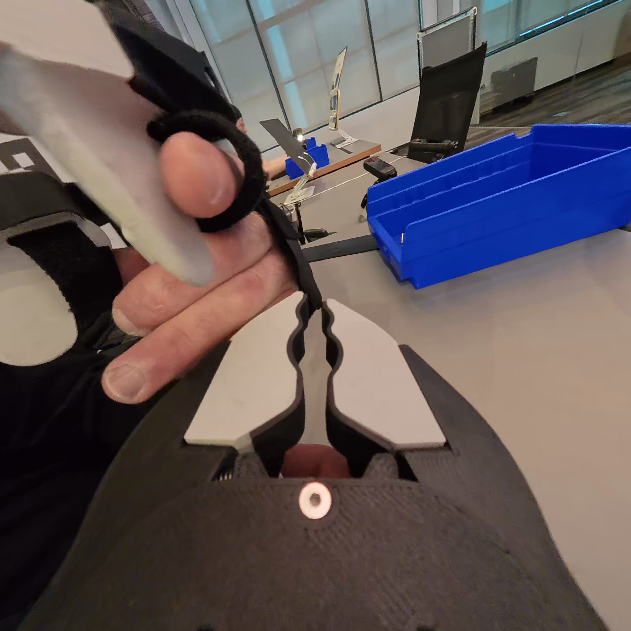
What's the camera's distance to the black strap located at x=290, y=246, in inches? 5.2 in
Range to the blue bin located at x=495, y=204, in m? 0.292 m
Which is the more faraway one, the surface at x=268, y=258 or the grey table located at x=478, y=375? The grey table located at x=478, y=375
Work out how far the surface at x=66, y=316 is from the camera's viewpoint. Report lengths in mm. 105 mm
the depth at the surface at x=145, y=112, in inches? 2.5 in
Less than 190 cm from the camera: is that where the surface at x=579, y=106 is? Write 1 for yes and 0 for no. 0
